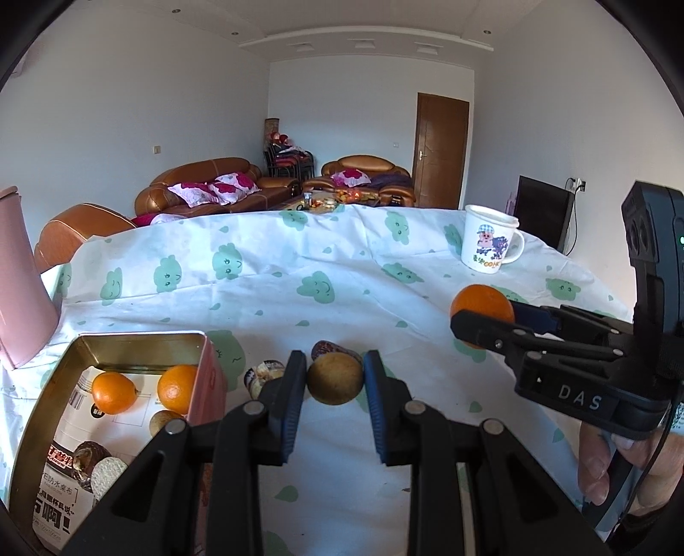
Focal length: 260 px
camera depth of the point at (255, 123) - 357.5 centimetres.
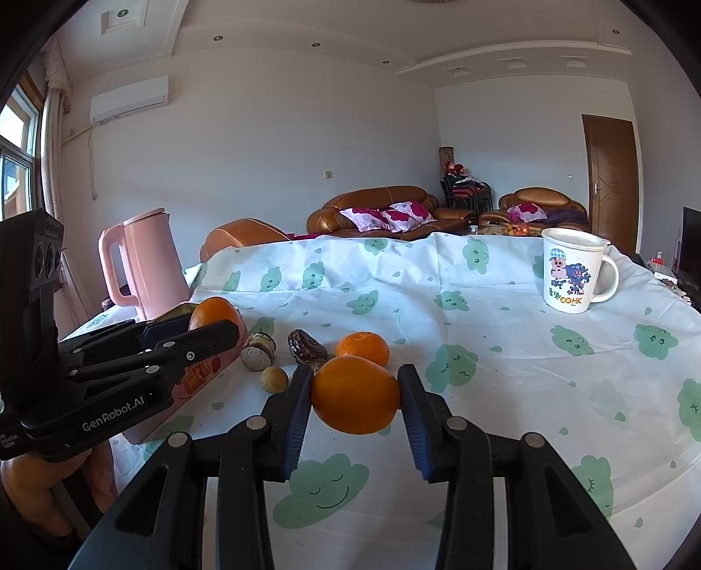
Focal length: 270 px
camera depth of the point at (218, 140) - 201.1 centimetres.
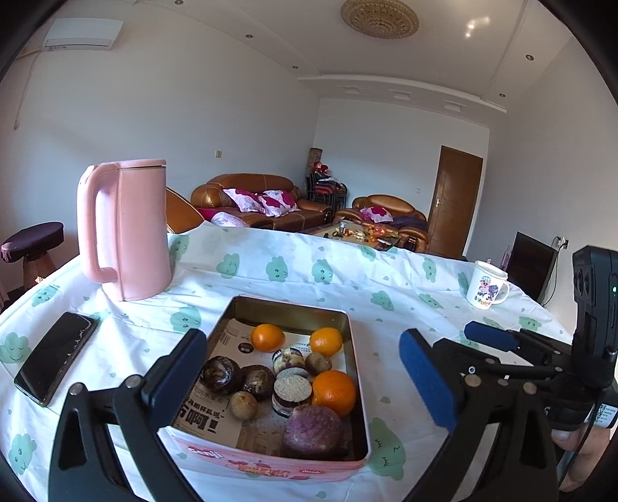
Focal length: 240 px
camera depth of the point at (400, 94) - 308.4 centimetres.
